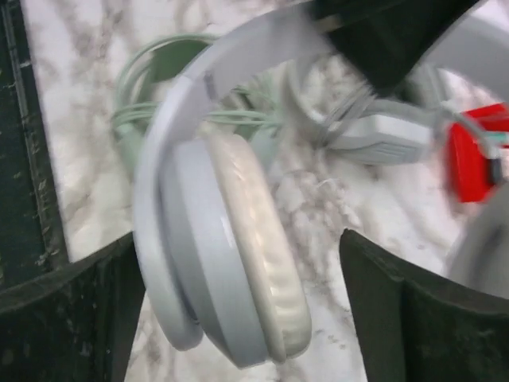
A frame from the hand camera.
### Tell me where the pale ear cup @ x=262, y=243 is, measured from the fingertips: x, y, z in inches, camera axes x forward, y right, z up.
[-1.6, 0.3, 0.1]

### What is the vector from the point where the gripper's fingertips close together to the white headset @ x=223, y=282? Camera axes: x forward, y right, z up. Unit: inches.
[-1.7, -0.2, -0.3]

